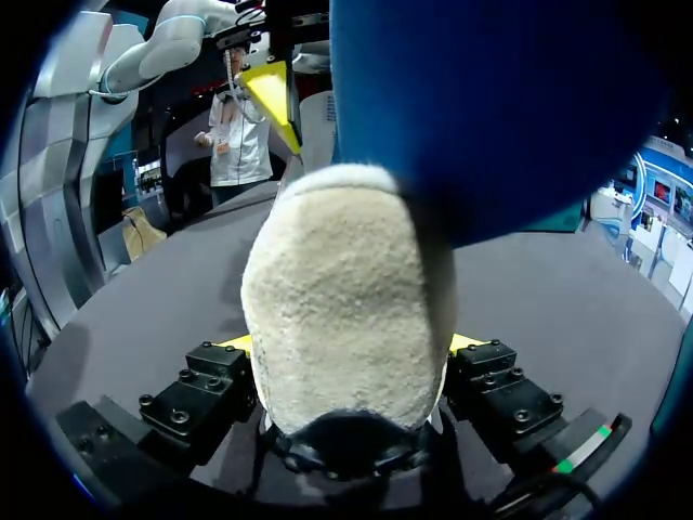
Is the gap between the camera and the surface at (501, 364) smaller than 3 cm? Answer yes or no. no
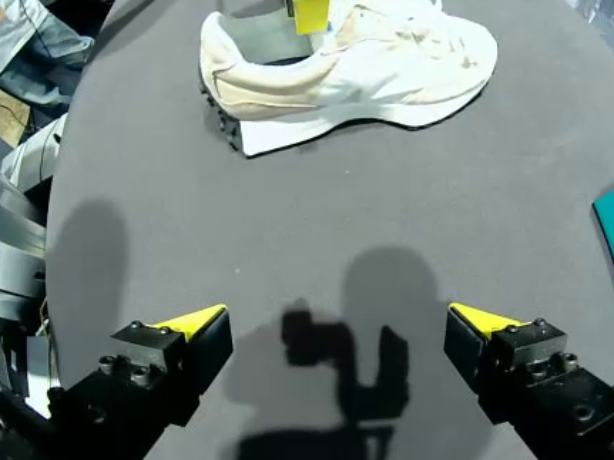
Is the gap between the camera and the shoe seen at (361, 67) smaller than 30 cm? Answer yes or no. yes
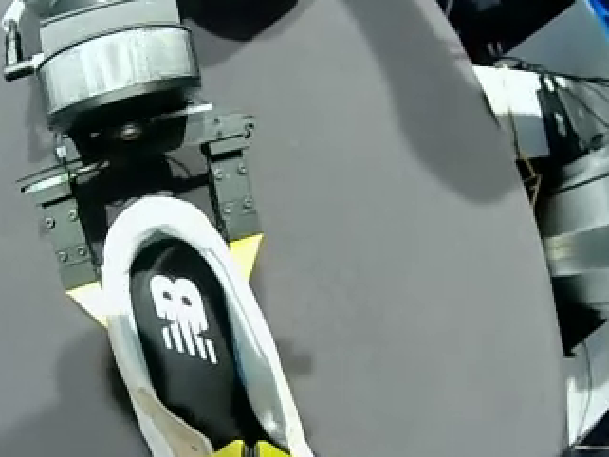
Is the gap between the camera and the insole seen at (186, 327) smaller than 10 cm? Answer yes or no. no
